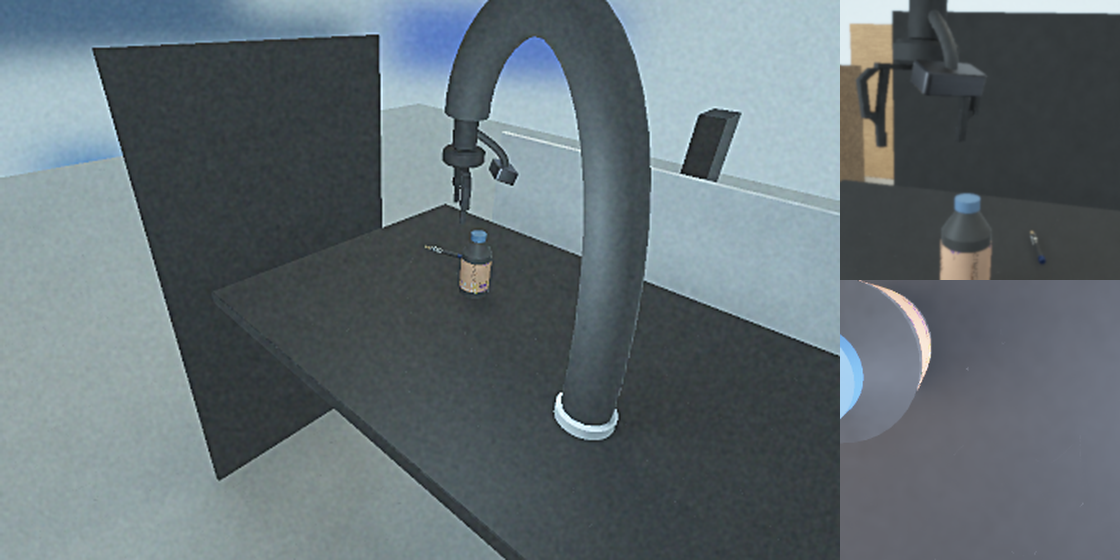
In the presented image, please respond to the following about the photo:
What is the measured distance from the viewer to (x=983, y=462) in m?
0.278

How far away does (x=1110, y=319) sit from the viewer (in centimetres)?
26.3

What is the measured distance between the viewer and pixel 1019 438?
0.276 m

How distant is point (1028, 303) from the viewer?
0.258m

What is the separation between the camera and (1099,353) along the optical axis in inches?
10.50

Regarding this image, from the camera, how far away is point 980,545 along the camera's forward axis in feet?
0.958

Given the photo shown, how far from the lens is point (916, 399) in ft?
0.875
